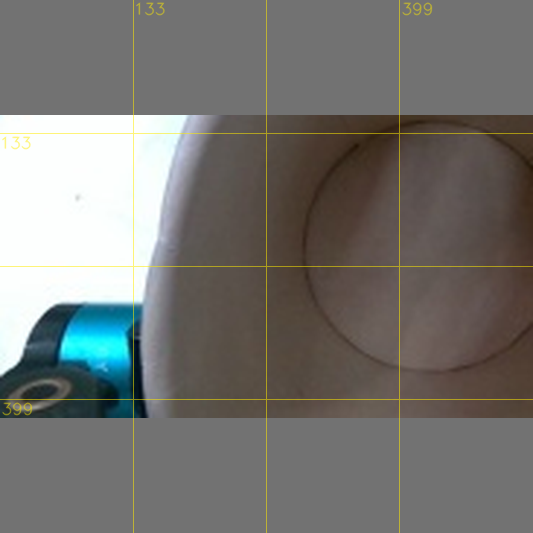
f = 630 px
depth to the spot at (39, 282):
18.1 in.
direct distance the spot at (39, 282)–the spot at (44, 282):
0.2 in.
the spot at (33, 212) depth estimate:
18.1 in.
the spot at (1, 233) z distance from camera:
18.5 in.
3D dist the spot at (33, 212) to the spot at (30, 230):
0.5 in.
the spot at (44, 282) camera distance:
18.1 in.
